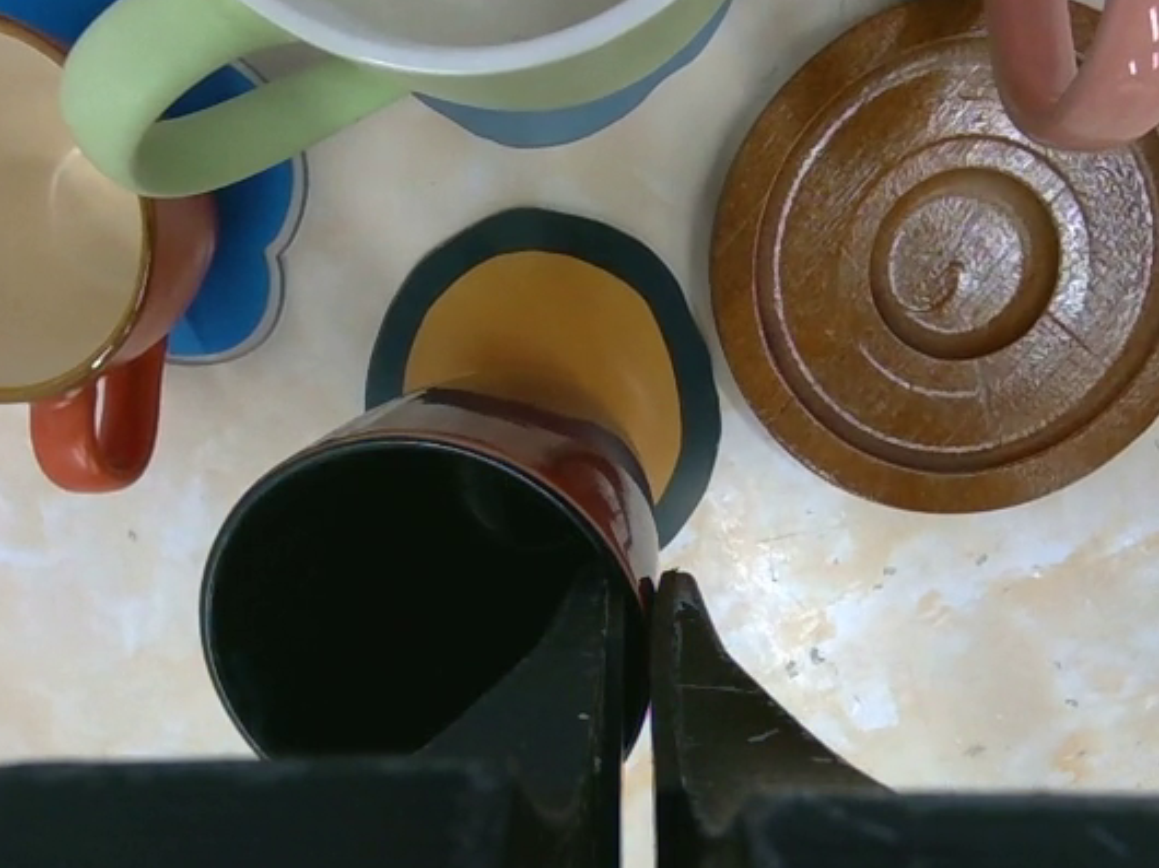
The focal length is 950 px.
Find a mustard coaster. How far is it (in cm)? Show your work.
Pixel: (558, 333)
Endpoints: (406, 278), (720, 422)
Size in the image = √((720 - 406)² + (422 - 278)²) = 345 px
Physical size ≈ 7.9 cm
Depth = focal length · physical size / size in the image = 950 · 7.9 / 345 = 21.8 cm
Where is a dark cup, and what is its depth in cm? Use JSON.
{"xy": [394, 606], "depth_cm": 17.4}
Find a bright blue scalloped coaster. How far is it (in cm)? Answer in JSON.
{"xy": [252, 235], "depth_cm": 21.0}
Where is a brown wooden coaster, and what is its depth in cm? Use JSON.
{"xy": [969, 256], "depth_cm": 20.5}
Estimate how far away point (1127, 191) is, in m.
0.199
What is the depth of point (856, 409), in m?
0.211
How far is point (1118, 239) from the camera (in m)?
0.202
